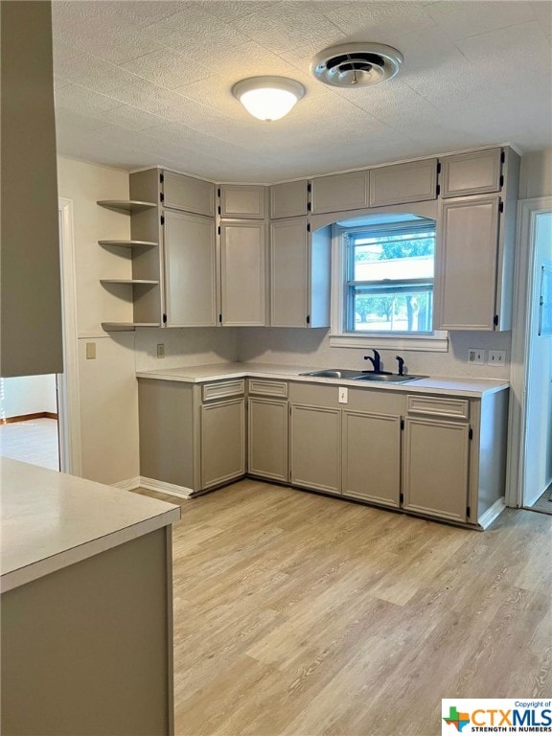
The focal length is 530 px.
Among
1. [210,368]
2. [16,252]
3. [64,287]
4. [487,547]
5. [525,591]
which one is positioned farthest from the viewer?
[210,368]

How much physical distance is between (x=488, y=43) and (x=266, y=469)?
3250 millimetres

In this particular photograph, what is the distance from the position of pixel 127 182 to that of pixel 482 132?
2576mm

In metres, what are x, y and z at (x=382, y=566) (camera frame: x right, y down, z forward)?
(0.60, 1.11, 2.95)

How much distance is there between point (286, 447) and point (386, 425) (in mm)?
919

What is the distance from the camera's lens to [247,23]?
6.47 feet

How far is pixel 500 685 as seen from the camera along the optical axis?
6.53ft

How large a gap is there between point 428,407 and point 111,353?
2.38 m

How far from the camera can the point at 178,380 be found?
4.02m

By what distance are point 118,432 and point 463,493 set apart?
8.49 feet

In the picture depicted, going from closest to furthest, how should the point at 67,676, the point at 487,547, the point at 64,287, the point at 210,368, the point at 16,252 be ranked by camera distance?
the point at 16,252, the point at 67,676, the point at 487,547, the point at 64,287, the point at 210,368

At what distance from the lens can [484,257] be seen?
11.4 ft

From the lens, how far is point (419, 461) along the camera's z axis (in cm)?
358

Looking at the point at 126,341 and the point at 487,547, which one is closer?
the point at 487,547

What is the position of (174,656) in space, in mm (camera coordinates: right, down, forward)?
(-420, 1200, 2189)

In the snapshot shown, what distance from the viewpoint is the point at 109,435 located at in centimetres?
409

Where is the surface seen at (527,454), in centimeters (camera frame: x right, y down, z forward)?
(184, 63, 386)

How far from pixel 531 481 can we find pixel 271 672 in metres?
2.72

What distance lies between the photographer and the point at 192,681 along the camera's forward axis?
203cm

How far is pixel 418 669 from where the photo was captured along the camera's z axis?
2104 mm

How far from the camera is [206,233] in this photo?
4332mm

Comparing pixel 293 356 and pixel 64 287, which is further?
pixel 293 356
